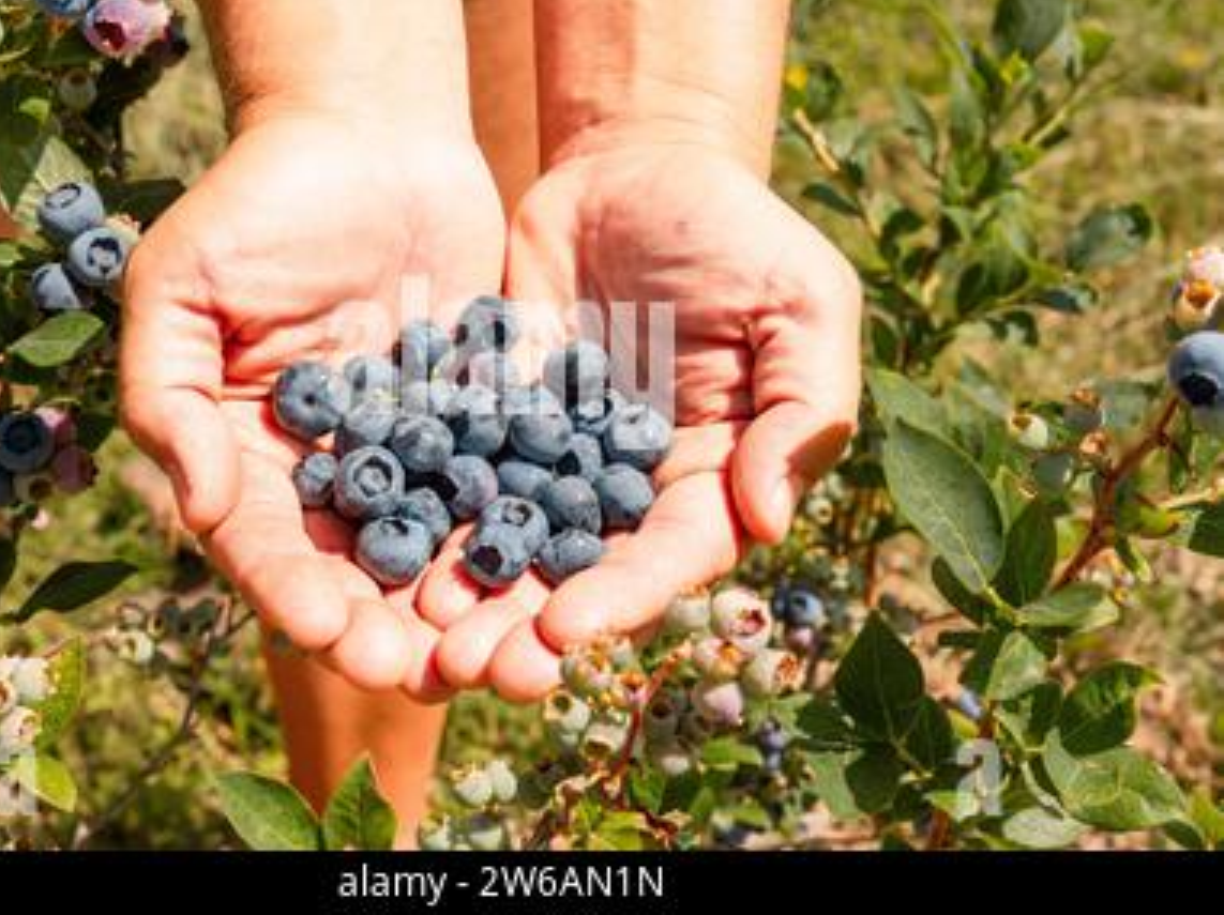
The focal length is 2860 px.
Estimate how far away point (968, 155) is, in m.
0.84
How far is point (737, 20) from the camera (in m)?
0.78
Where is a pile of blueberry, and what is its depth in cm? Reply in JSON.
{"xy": [473, 451], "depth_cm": 73.9}
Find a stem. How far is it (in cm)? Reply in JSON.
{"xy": [1113, 492], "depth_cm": 63.9}
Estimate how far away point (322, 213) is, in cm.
72.1
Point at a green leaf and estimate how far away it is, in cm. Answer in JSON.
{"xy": [946, 502], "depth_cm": 62.8}
